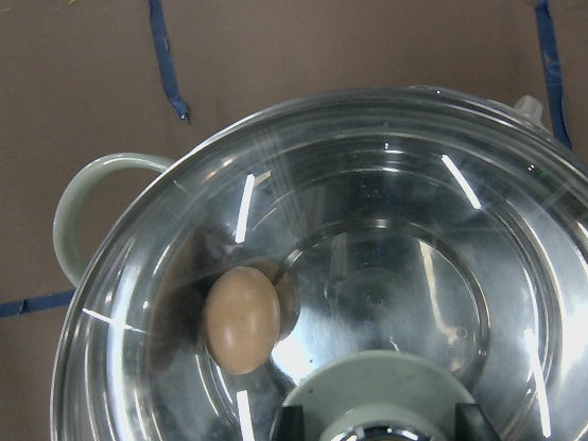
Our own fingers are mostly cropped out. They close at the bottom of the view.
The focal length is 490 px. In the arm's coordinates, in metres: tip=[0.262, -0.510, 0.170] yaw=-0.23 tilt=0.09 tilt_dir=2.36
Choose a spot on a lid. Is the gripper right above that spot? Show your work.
Lid: pixel (416, 222)
Going straight down, the gripper lands at: (379, 435)
Gap right in the image ≈ 0.021 m
Gap up in the image ≈ 0.072 m
Image right, in the arm's axes = (cos(yaw), sin(yaw)) = (cos(-0.23), sin(-0.23)) = (0.974, -0.228)
Image up, in the arm's axes = (-sin(yaw), cos(yaw)) = (0.228, 0.974)
Move = gap right × image right + gap up × image up = 0.021 × (0.974, -0.228) + 0.072 × (0.228, 0.974) = (0.037, 0.065) m
Goal = tip + move = (0.262, -0.510) + (0.037, 0.065) = (0.299, -0.445) m
Distance to move = √(0.037² + 0.065²) = 0.075 m
Lined up (within 0.02 m)? 0.075 ≥ 0.02, so no
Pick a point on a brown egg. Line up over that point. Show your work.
Brown egg: pixel (241, 312)
Going straight down, the gripper lands at: (379, 435)
Gap right in the image ≈ -0.074 m
Gap up in the image ≈ 0.025 m
Image right, in the arm's axes = (cos(yaw), sin(yaw)) = (cos(-0.23), sin(-0.23)) = (0.974, -0.228)
Image up, in the arm's axes = (-sin(yaw), cos(yaw)) = (0.228, 0.974)
Move = gap right × image right + gap up × image up = -0.074 × (0.974, -0.228) + 0.025 × (0.228, 0.974) = (-0.066, 0.041) m
Goal = tip + move = (0.262, -0.510) + (-0.066, 0.041) = (0.196, -0.469) m
Distance to move = √((-0.066)² + 0.041²) = 0.078 m
Lined up before the move (within 0.02 m)? 0.078 ≥ 0.02, so no
